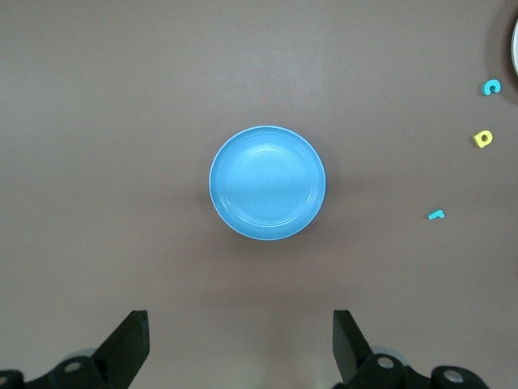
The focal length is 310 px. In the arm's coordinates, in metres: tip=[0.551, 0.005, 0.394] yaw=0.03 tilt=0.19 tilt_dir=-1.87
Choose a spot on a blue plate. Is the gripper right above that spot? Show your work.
Blue plate: at (267, 178)
Going straight down, the gripper lands at: (268, 174)
Gap right in the image ≈ -0.002 m
Gap up in the image ≈ -0.007 m
Image right, in the arm's axes = (cos(yaw), sin(yaw)) = (cos(0.03), sin(0.03)) = (1.000, 0.030)
Image up, in the arm's axes = (-sin(yaw), cos(yaw)) = (-0.030, 1.000)
Move = gap right · image right + gap up · image up = -0.002 · (1.000, 0.030) + (-0.007) · (-0.030, 1.000) = (-0.002, -0.007) m
Target = tip + move = (0.551, 0.005) + (-0.002, -0.007) = (0.549, -0.002) m
Distance to move = √((-0.002)² + (-0.007)²) = 0.007 m
Lined up (within 0.02 m)? 0.007 < 0.02, so yes
